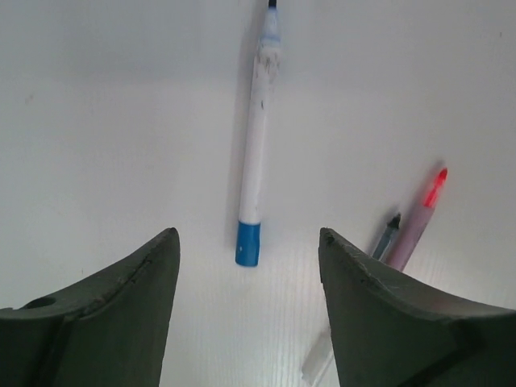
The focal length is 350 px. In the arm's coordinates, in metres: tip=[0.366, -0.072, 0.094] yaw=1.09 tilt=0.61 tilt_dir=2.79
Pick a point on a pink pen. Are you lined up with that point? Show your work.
Pink pen: at (410, 233)
Where the gripper would land if lowered vertically: (260, 189)
Offset right in the picture ≈ 0.098 m
Offset up in the picture ≈ -0.029 m
Picture right, in the arm's axes = (cos(yaw), sin(yaw)) = (cos(1.09), sin(1.09)) = (0.462, 0.887)
Picture up, in the arm's axes = (-sin(yaw), cos(yaw)) = (-0.887, 0.462)
Move = offset right × picture right + offset up × picture up = 0.098 × (0.462, 0.887) + (-0.029) × (-0.887, 0.462) = (0.071, 0.074) m
Goal = tip + move = (0.366, -0.072) + (0.071, 0.074) = (0.437, 0.002) m
Length of the move = √(0.071² + 0.074²) = 0.103 m
Lined up (within 0.02 m)? 0.103 ≥ 0.02, so no
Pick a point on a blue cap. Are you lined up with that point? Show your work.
Blue cap: at (249, 230)
Where the gripper would land if lowered vertically: (260, 189)
Offset right in the picture ≈ -0.006 m
Offset up in the picture ≈ -0.027 m
Picture right, in the arm's axes = (cos(yaw), sin(yaw)) = (cos(1.09), sin(1.09)) = (0.462, 0.887)
Picture up, in the arm's axes = (-sin(yaw), cos(yaw)) = (-0.887, 0.462)
Move = offset right × picture right + offset up × picture up = -0.006 × (0.462, 0.887) + (-0.027) × (-0.887, 0.462) = (0.021, -0.018) m
Goal = tip + move = (0.366, -0.072) + (0.021, -0.018) = (0.387, -0.090) m
Length of the move = √(0.021² + (-0.018)²) = 0.028 m
Lined up (within 0.02 m)? 0.028 ≥ 0.02, so no
